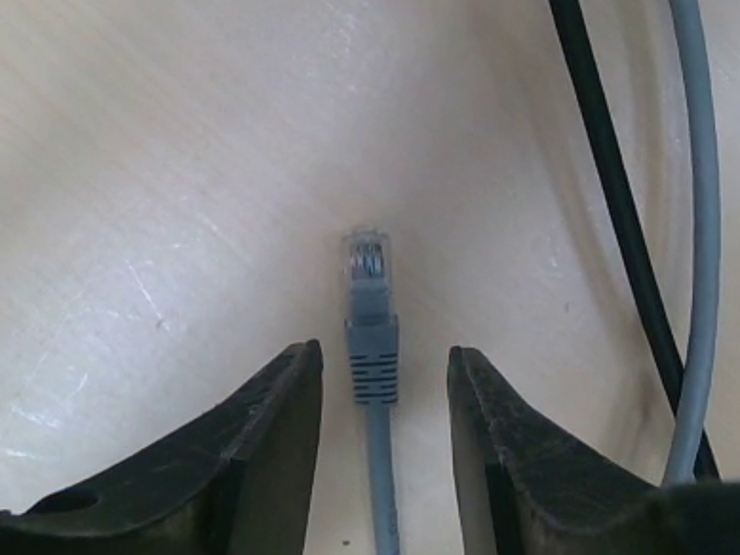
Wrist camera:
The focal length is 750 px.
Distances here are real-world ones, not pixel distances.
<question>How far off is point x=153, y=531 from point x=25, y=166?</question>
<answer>13.3 centimeters.</answer>
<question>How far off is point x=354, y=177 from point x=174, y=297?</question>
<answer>5.3 centimeters.</answer>
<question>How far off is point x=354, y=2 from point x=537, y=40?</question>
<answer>4.6 centimeters.</answer>
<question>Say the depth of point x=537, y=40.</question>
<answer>18.2 centimeters.</answer>
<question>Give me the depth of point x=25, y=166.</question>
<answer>18.0 centimeters.</answer>
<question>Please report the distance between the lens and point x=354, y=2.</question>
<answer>17.9 centimeters.</answer>
